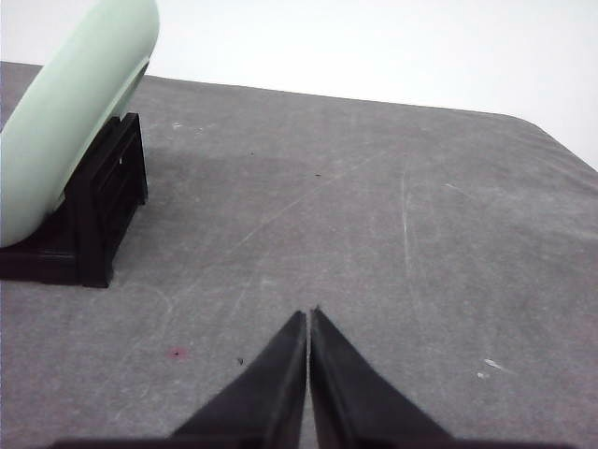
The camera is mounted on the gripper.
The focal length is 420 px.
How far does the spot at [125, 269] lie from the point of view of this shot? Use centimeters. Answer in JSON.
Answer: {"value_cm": 29.8}
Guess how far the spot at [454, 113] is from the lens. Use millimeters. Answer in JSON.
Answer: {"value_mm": 692}
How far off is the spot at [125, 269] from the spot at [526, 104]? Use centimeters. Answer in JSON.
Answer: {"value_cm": 65.0}
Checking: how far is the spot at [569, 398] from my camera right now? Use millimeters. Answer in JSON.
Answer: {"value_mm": 250}
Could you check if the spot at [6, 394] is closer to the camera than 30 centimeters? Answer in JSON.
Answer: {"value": true}
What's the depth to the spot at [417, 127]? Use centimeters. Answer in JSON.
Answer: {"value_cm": 61.5}
